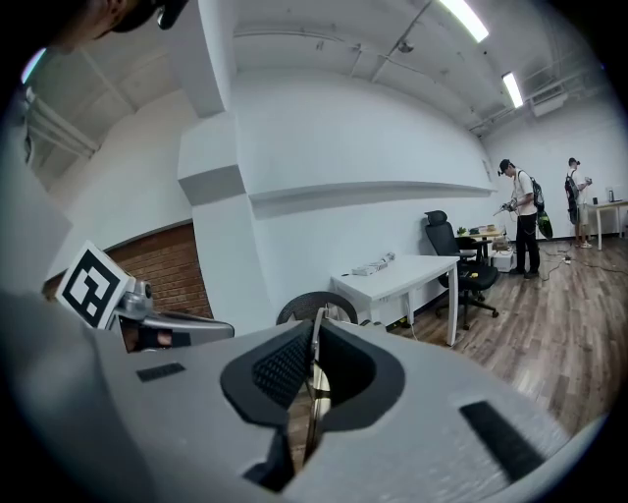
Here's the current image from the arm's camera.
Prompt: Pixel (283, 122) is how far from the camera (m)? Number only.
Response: 1.02

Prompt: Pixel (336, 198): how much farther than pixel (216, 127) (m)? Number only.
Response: 0.57

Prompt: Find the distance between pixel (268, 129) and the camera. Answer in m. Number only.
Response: 0.99

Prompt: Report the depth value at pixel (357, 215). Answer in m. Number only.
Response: 1.34

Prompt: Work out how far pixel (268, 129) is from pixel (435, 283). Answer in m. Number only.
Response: 2.42

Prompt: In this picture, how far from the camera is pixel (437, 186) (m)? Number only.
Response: 1.59

